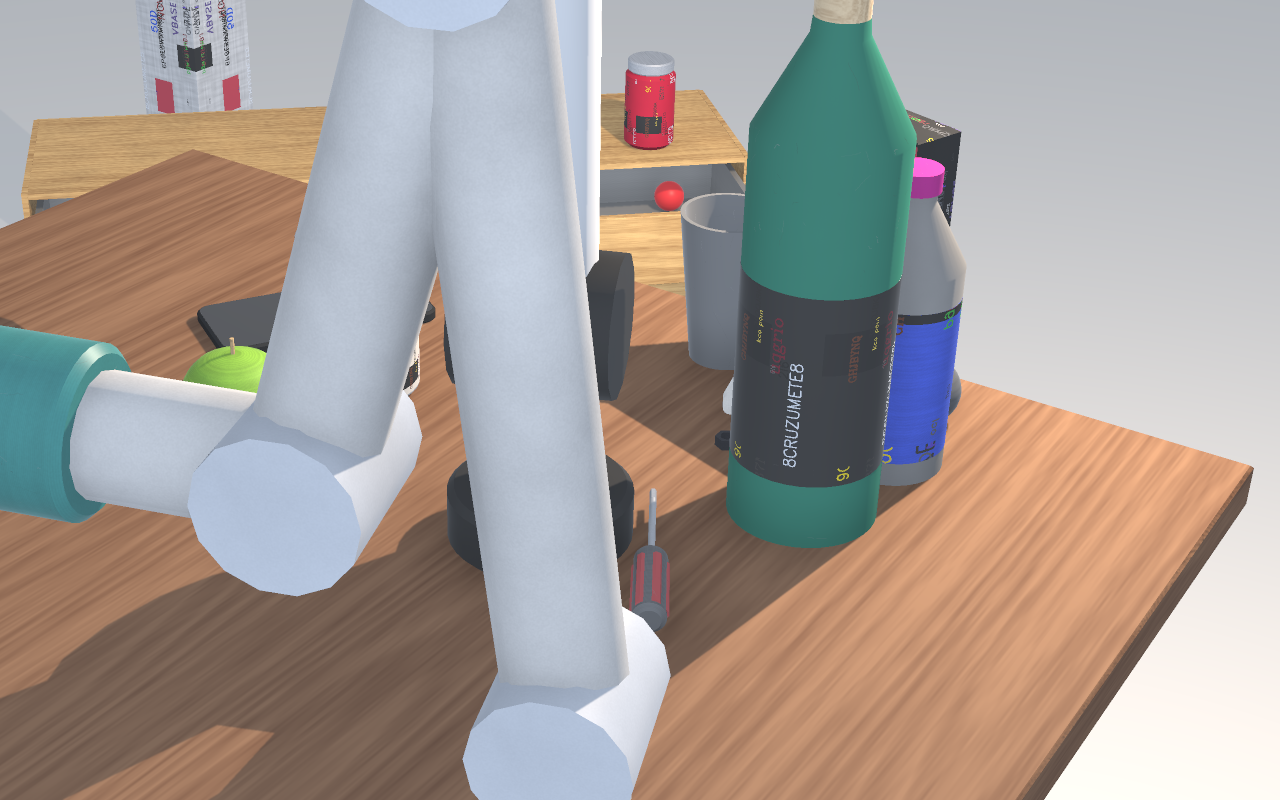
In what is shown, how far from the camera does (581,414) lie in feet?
1.81

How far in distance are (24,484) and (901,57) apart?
13.148ft

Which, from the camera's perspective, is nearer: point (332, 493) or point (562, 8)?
point (332, 493)

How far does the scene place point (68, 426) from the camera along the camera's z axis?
22.90 inches

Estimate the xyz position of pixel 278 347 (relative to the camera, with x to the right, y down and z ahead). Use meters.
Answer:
(-0.106, -0.015, 0.558)

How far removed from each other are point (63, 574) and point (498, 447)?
551 millimetres

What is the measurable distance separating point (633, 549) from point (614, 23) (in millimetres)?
3657

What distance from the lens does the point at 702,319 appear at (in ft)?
4.07

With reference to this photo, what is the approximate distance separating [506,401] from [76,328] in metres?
0.81

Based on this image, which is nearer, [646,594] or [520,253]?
[520,253]

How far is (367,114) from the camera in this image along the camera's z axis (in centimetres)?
51.0

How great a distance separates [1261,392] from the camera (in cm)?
301.6

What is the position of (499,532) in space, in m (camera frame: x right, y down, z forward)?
(-0.042, 0.040, 0.567)

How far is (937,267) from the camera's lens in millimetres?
1071

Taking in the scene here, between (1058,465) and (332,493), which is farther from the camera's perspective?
(1058,465)

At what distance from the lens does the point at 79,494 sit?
1.958 feet

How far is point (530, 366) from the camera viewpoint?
53.7 centimetres
